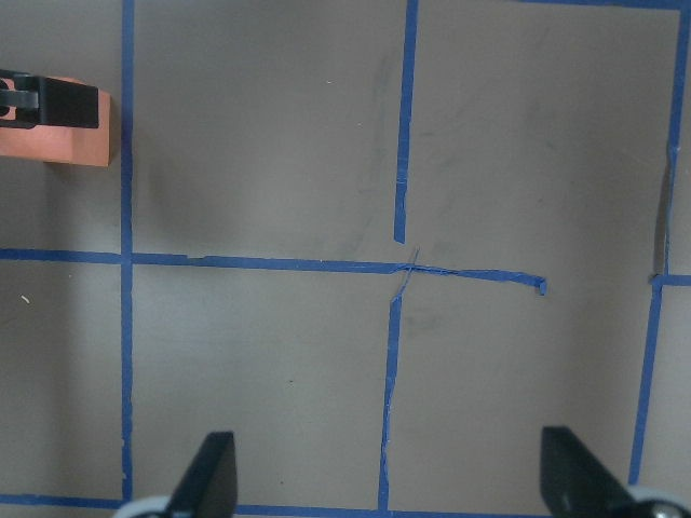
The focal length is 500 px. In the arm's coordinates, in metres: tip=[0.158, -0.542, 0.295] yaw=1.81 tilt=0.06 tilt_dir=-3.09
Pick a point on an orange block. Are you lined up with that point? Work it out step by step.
Orange block: pixel (84, 146)
Spot straight below the gripper: (360, 309)
Gap right in the image ≈ -0.218 m
Gap up in the image ≈ 0.142 m
Image right, in the arm's axes = (cos(yaw), sin(yaw)) = (cos(1.81), sin(1.81)) = (-0.237, 0.972)
Image up, in the arm's axes = (-sin(yaw), cos(yaw)) = (-0.972, -0.237)
Move = gap right * image right + gap up * image up = -0.218 * (-0.237, 0.972) + 0.142 * (-0.972, -0.237) = (-0.086, -0.246) m
Goal = tip + move = (0.158, -0.542) + (-0.086, -0.246) = (0.072, -0.788) m
Distance to move = sqrt((-0.086)^2 + (-0.246)^2) = 0.261 m
Lined up (within 0.02 m)? 0.261 >= 0.02, so no
